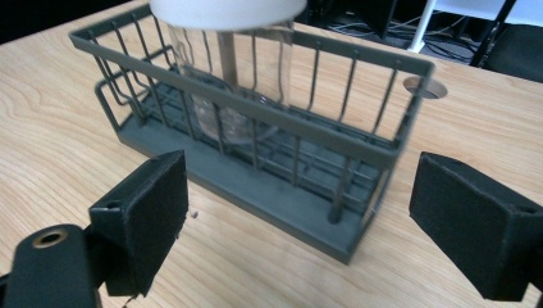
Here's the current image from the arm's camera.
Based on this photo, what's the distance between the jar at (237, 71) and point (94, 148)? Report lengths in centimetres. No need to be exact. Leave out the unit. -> 19
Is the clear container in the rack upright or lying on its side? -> The clear container is standing upright.
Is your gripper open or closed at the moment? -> It is open.
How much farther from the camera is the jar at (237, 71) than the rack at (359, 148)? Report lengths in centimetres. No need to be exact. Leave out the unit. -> 3
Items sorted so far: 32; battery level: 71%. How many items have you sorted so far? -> 32 items
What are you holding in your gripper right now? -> I'm not holding anything.
